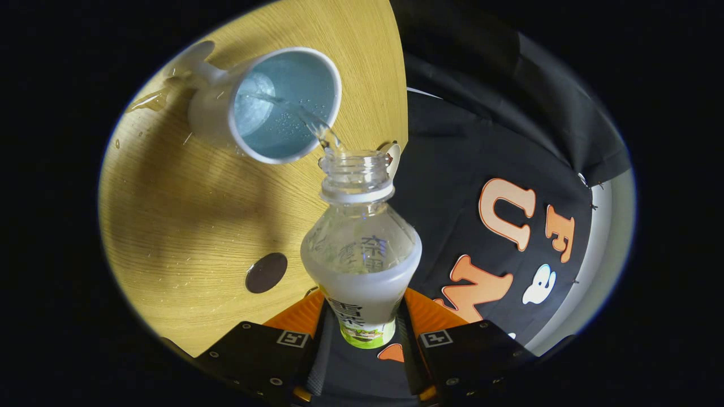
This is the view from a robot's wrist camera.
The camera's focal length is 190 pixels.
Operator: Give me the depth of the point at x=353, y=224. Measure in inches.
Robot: The camera is 3.2in from the point at x=353, y=224.
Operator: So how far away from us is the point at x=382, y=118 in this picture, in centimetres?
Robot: 42.3cm.
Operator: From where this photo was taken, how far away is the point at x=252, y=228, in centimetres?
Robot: 22.9cm.
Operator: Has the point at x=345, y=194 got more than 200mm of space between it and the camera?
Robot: no
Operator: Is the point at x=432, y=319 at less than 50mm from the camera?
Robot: no
